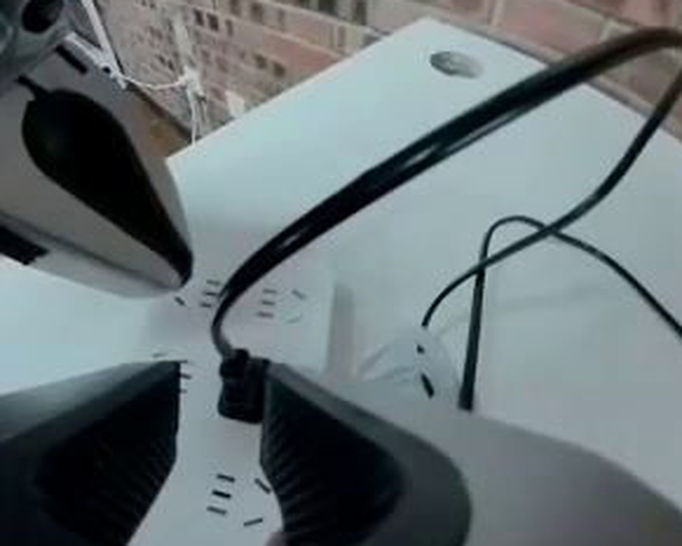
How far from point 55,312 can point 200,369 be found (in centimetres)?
11.4

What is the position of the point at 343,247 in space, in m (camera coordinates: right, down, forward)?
(0.002, -0.016, 0.226)

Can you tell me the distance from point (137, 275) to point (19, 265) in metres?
0.172

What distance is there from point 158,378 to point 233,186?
17.9 cm

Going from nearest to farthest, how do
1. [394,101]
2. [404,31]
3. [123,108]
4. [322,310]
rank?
[123,108] < [322,310] < [394,101] < [404,31]

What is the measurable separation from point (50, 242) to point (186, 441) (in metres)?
0.109

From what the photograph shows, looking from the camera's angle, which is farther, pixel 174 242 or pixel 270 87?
pixel 270 87

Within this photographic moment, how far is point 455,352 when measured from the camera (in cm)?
20.0

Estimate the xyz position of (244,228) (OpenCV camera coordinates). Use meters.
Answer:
(-0.062, -0.028, 0.225)

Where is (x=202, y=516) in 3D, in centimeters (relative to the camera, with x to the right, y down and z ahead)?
(-5.0, 10.7, 13.4)

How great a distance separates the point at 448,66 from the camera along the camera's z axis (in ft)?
1.136

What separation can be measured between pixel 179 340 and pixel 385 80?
0.991ft

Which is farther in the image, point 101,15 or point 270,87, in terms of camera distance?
point 101,15

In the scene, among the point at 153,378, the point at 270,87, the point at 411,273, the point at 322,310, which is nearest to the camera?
the point at 153,378

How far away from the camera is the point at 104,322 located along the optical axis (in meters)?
0.181

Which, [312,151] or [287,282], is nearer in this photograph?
[287,282]

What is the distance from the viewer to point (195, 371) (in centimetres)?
16.0

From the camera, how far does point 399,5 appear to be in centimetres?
41.8

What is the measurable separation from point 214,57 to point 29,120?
91.7 centimetres

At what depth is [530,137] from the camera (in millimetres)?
296

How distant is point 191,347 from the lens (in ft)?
0.544

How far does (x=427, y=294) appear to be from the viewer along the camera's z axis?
0.708ft

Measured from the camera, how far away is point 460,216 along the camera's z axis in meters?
0.246
